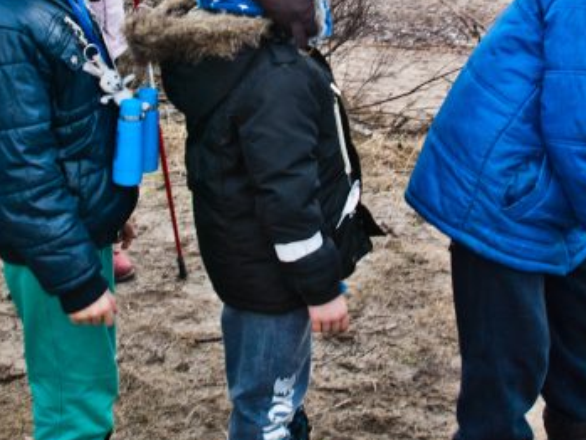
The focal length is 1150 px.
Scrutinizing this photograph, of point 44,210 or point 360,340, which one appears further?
point 360,340

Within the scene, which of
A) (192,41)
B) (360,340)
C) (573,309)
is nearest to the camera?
(192,41)

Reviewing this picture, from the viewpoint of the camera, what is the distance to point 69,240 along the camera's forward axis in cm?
233

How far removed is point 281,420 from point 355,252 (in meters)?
0.43

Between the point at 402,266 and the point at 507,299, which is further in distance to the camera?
the point at 402,266

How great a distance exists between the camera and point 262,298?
253 cm

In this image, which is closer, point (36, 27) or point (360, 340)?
point (36, 27)

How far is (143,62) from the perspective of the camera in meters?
2.52

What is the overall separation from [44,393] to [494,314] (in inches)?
40.7

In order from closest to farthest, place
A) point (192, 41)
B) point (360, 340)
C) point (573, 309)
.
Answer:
point (192, 41) → point (573, 309) → point (360, 340)

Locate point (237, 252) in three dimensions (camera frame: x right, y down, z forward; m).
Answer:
(-0.12, 0.07, 2.49)

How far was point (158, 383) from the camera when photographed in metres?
3.62

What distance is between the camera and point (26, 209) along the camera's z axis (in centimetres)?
230

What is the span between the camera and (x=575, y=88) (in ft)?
7.58

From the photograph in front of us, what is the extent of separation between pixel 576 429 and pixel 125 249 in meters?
2.16

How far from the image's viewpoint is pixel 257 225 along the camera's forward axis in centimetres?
245

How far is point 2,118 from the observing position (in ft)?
7.44

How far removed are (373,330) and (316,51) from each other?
59.5 inches

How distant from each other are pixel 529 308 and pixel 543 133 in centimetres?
43

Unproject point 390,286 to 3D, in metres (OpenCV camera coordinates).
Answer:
(0.35, 0.23, 4.16)

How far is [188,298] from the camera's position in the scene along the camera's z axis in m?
4.15

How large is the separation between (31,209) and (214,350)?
1.59 meters

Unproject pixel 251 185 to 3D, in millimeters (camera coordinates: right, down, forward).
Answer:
(-88, -73, 2407)
